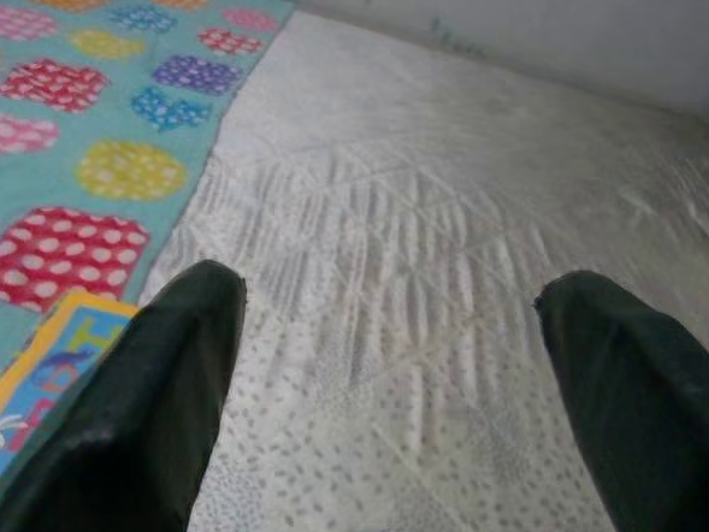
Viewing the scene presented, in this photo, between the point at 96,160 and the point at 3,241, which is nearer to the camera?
the point at 3,241

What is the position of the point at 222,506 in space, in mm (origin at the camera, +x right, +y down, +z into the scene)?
(-103, 186, 376)

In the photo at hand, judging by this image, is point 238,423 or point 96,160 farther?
point 96,160

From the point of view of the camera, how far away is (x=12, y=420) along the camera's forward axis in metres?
0.377

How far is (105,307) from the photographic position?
1.551ft

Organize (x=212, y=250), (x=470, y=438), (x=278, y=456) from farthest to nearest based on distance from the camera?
(x=212, y=250) > (x=470, y=438) > (x=278, y=456)

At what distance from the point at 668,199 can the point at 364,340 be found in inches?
31.95

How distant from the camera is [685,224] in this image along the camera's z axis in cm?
93.1

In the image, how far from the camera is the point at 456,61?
1.291 m

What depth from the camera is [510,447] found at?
1.542 ft

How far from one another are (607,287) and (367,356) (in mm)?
433

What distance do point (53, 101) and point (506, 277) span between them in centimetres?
69.2

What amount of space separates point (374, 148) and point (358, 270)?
31.3 cm

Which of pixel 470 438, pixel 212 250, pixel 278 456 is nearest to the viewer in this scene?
pixel 278 456

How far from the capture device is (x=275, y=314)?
0.524m

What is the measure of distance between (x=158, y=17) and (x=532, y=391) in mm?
1006

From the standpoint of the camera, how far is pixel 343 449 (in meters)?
0.431

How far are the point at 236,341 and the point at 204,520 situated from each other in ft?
1.098

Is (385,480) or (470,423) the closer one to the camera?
(385,480)

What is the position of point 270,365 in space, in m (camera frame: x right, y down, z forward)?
(-0.082, 0.098, 0.477)

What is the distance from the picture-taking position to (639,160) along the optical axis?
43.42 inches

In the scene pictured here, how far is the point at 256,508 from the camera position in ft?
1.247

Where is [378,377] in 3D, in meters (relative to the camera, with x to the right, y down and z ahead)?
(0.024, 0.113, 0.495)
